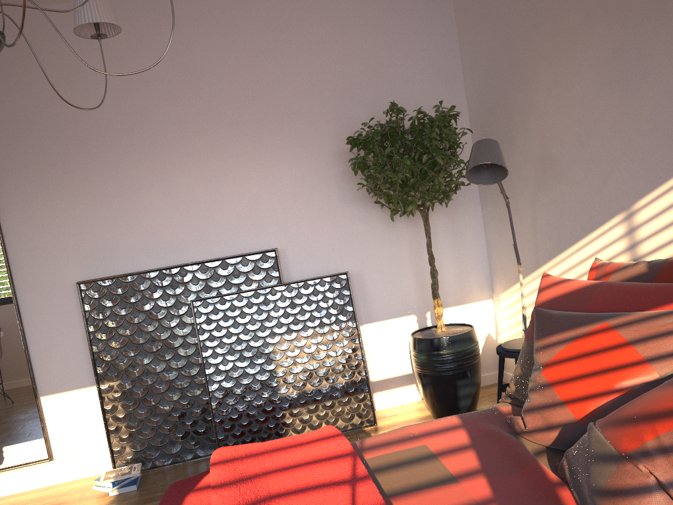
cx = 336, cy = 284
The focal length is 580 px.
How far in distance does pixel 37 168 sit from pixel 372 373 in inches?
99.2

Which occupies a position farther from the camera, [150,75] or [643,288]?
[150,75]

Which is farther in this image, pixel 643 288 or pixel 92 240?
pixel 92 240

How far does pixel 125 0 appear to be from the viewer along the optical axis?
3.59 m

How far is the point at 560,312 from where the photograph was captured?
85.4 inches

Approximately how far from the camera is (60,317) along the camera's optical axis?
11.9 ft

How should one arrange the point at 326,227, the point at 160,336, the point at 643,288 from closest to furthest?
the point at 643,288 < the point at 160,336 < the point at 326,227

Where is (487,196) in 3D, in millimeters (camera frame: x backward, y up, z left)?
(-4029, 611, -1044)

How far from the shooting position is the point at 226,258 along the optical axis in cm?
373

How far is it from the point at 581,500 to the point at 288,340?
245cm

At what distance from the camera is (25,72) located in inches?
138

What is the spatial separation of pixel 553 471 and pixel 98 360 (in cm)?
281

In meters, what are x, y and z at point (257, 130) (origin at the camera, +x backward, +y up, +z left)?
(-3.80, 1.01, 0.51)

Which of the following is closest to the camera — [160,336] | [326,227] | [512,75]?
[512,75]

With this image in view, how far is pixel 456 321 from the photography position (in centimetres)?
418

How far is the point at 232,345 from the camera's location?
366 cm

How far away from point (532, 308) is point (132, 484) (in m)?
2.66

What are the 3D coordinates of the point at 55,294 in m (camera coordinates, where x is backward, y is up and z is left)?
(-3.62, -0.06, 1.75)

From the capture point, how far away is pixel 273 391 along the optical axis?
3.69m

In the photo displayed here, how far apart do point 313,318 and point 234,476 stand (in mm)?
2035

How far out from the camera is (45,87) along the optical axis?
3531mm

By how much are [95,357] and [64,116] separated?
1491 mm
